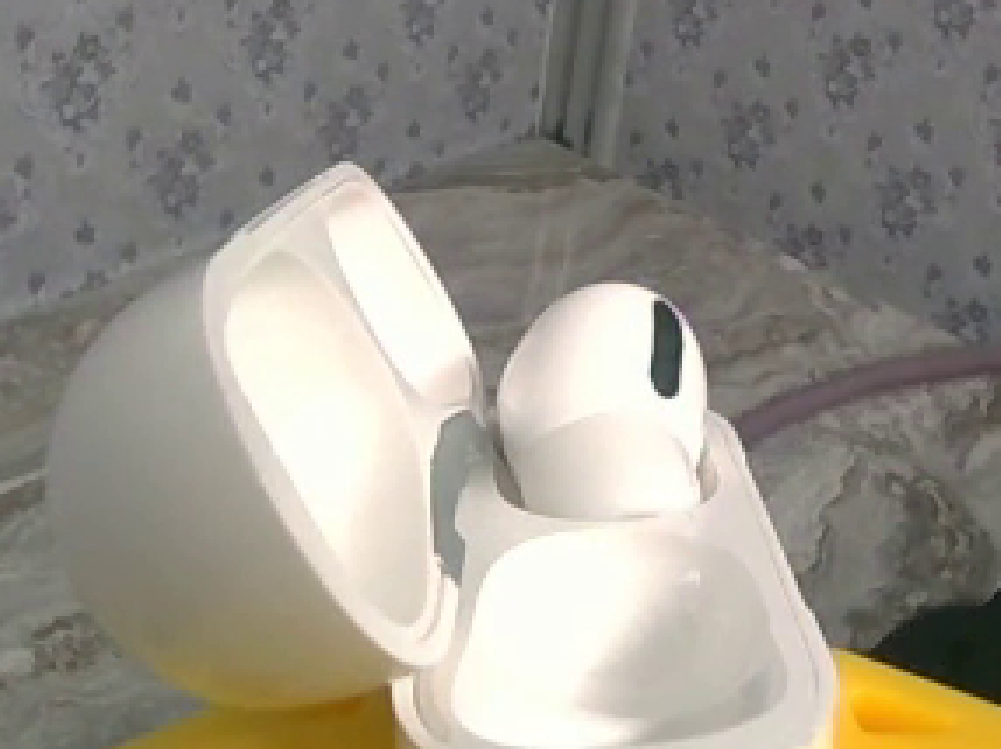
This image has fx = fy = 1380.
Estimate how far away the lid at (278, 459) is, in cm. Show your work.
Actual size ≈ 2.1 cm
Endpoints: (159, 289), (424, 668)
Size in pixels = √((424 − 159)² + (668 − 289)²) = 462 px
Distance = focal length × actual size ÷ size in pixels = 1380 × 2.1 ÷ 462 = 6.3 cm
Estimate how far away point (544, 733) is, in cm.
6.3
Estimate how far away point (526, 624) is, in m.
0.070
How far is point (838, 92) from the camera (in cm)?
84.9
